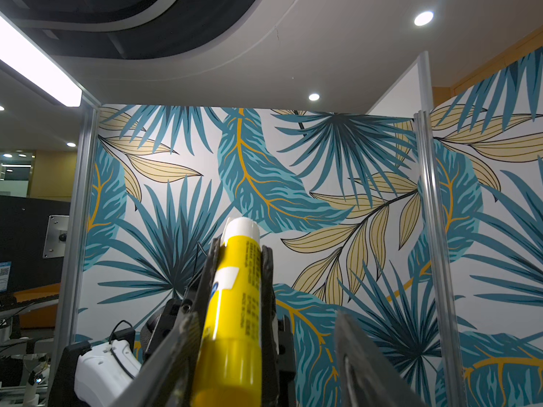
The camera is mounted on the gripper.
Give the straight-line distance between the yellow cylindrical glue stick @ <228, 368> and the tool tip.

20 millimeters.

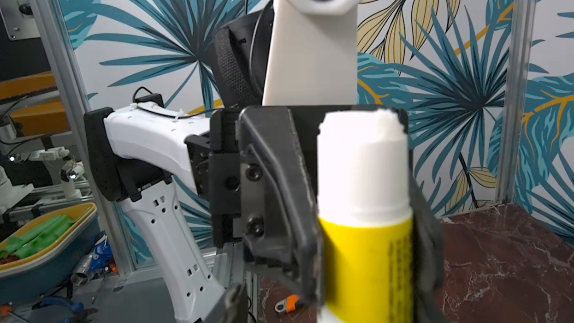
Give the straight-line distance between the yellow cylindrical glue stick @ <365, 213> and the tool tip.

41 millimeters.

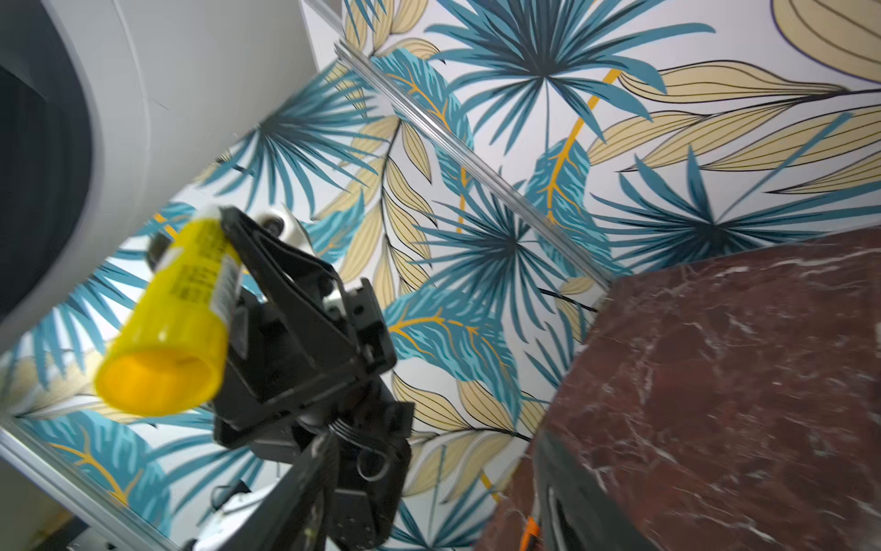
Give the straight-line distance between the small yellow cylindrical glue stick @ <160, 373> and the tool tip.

78 millimeters.

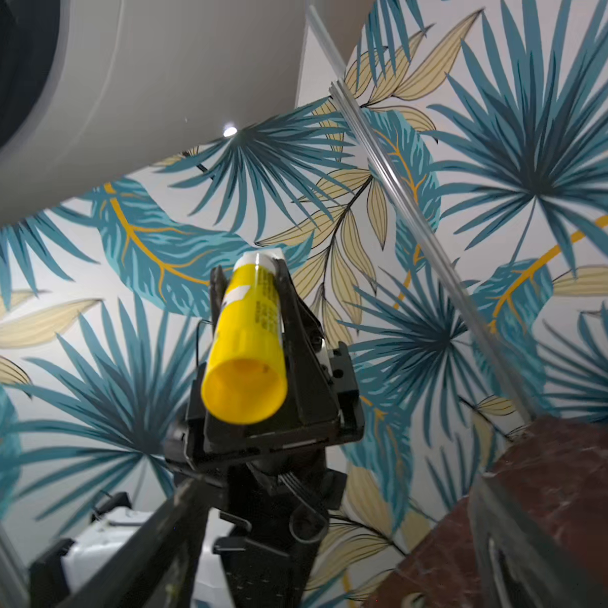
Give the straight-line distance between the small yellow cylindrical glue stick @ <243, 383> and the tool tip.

42 millimeters.

